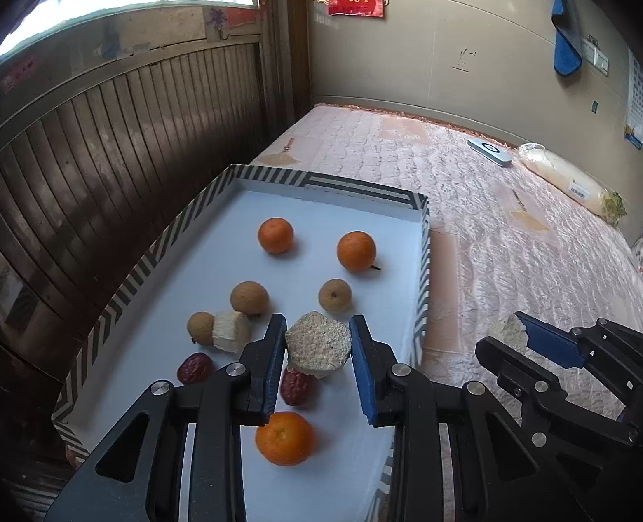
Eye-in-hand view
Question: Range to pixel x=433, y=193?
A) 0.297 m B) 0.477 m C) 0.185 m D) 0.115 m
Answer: A) 0.297 m

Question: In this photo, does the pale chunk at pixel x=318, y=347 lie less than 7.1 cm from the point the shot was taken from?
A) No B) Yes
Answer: A) No

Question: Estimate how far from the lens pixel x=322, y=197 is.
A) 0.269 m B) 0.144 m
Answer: A) 0.269 m

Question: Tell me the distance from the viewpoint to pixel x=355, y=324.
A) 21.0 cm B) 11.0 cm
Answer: B) 11.0 cm

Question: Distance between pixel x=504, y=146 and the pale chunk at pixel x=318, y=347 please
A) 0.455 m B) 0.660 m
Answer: B) 0.660 m

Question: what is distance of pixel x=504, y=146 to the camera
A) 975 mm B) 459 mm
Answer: B) 459 mm

